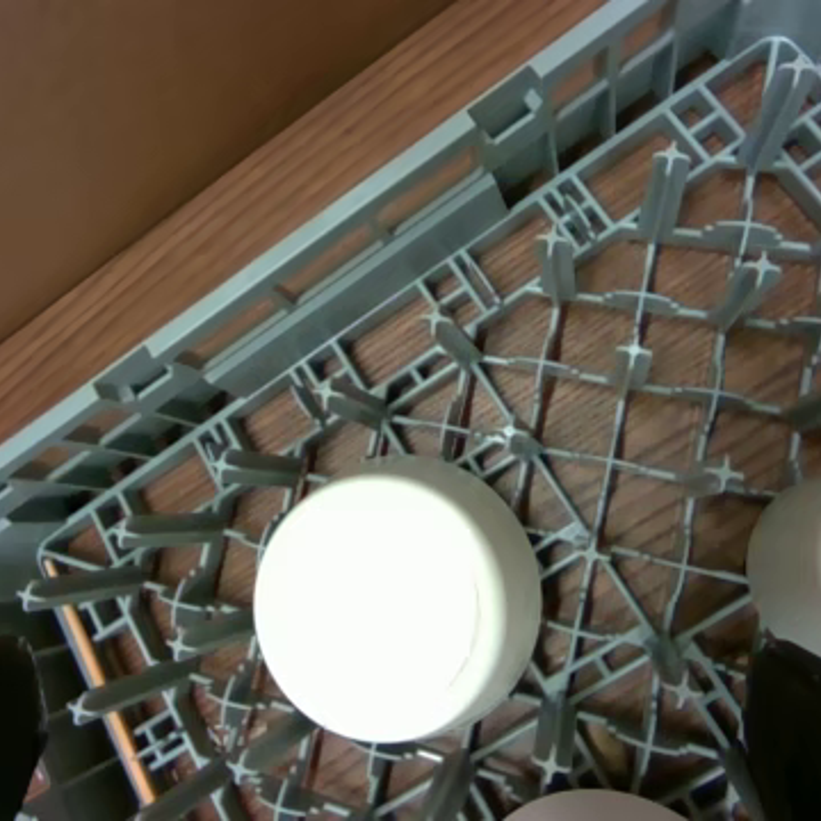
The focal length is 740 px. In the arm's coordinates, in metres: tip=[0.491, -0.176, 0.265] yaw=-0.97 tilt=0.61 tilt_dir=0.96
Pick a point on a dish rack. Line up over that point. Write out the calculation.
Dish rack: at (719, 320)
Where the gripper would land: (510, 572)
Gap right in the image ≈ 0.088 m
Gap up in the image ≈ 0.108 m
Image right, in the arm's axes = (cos(yaw), sin(yaw)) = (cos(-0.97), sin(-0.97)) = (0.565, -0.825)
Image up, in the arm's axes = (-sin(yaw), cos(yaw)) = (0.825, 0.565)
Move = gap right × image right + gap up × image up = 0.088 × (0.565, -0.825) + 0.108 × (0.825, 0.565) = (0.139, -0.012) m
Goal = tip + move = (0.491, -0.176) + (0.139, -0.012) = (0.630, -0.188) m
Length of the move = √(0.139² + (-0.012)²) = 0.140 m
Lined up already (within 0.02 m)? 0.140 ≥ 0.02, so no
